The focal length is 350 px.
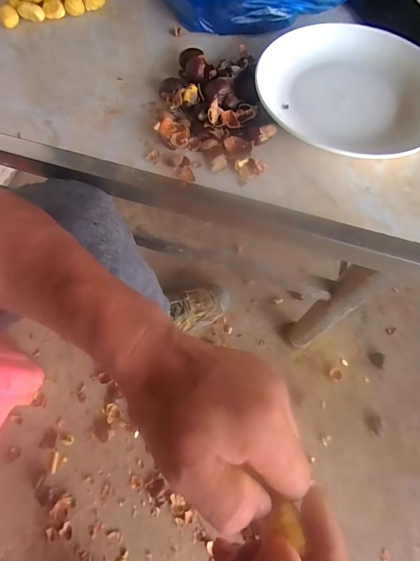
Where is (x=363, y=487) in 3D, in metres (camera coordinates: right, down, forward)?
(0.283, 0.375, 0.722)

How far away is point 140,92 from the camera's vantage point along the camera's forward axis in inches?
14.82

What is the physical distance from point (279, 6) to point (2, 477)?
907 millimetres

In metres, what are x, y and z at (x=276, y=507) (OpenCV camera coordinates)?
(0.032, 0.110, 0.192)

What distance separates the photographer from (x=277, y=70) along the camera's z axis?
37.0 cm

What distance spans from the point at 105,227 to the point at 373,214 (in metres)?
0.258

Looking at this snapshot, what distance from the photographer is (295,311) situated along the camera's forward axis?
32.02 inches

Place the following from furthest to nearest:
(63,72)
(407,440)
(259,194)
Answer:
(407,440), (63,72), (259,194)

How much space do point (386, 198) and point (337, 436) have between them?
560 millimetres

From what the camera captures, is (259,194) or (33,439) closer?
(259,194)

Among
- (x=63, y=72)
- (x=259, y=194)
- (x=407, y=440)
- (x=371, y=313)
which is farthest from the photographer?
(x=371, y=313)

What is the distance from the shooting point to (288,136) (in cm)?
35.4

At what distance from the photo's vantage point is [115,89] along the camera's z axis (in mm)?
374

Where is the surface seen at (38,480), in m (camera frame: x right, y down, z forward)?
(-0.321, 0.364, 0.688)

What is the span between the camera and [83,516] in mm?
675

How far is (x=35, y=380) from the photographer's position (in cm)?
72.6

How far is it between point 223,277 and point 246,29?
1.718 feet

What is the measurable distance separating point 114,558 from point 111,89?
75.5 centimetres

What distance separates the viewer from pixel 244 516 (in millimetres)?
176

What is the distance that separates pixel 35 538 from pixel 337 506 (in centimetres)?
54.3

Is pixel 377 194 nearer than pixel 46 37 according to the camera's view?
Yes

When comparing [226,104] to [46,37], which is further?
[46,37]

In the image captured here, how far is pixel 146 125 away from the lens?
13.92 inches
